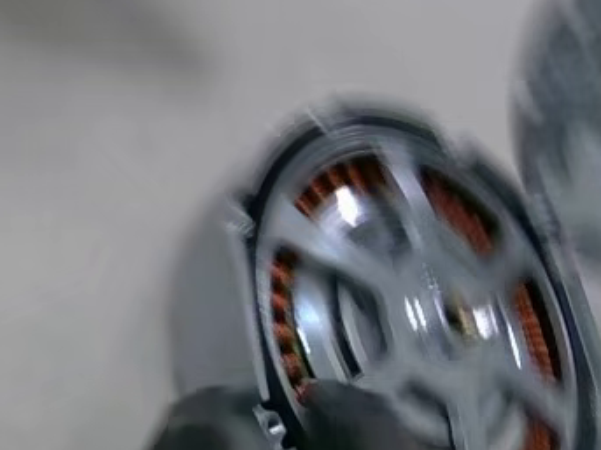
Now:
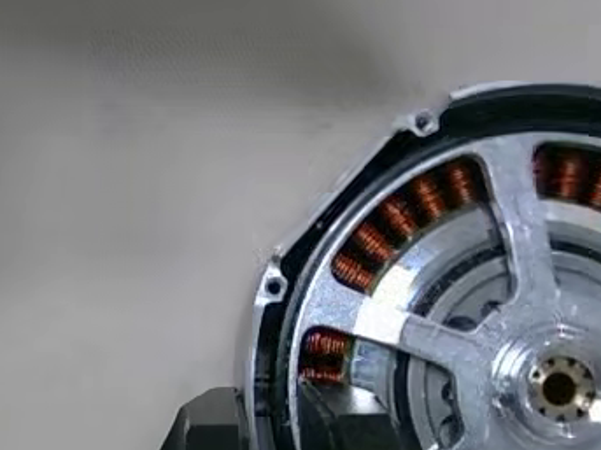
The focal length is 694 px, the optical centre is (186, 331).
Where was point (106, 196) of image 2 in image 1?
out of view
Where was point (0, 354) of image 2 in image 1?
out of view
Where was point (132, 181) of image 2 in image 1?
out of view
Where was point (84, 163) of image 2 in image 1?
out of view
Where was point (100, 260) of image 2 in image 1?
out of view
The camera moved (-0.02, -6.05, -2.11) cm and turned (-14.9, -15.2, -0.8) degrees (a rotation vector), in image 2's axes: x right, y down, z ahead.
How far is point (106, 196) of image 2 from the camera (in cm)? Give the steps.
In image 1: out of view, so can't triangulate
Depth by eye ~ 12.8 cm
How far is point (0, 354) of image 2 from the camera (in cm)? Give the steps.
In image 1: out of view, so can't triangulate
Depth by eye ~ 12.4 cm
